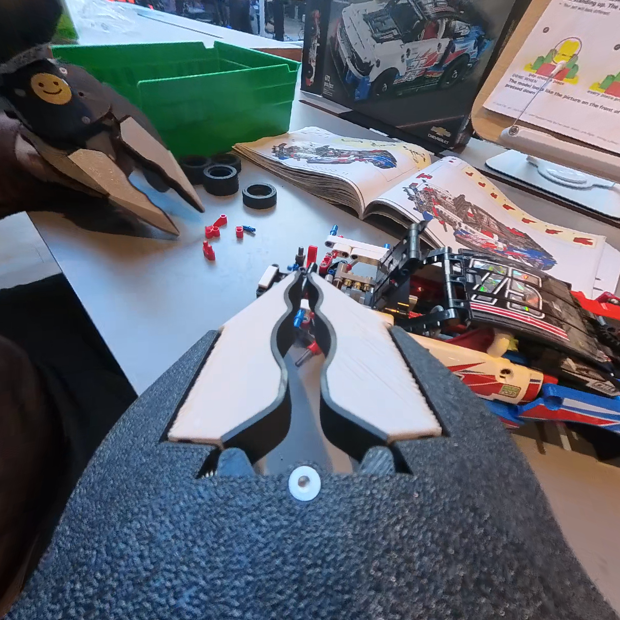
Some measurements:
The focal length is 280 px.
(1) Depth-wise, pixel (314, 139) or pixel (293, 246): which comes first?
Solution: pixel (293, 246)
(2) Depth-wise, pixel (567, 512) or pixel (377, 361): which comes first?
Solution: pixel (377, 361)
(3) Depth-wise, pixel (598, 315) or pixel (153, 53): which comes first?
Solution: pixel (598, 315)
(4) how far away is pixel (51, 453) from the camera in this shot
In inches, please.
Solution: approx. 8.5 inches
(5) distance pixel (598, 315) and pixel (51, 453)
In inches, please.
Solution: approx. 16.6 inches
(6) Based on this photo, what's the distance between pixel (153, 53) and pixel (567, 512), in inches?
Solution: approx. 29.1 inches
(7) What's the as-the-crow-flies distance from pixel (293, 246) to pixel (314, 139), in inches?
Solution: approx. 11.5 inches
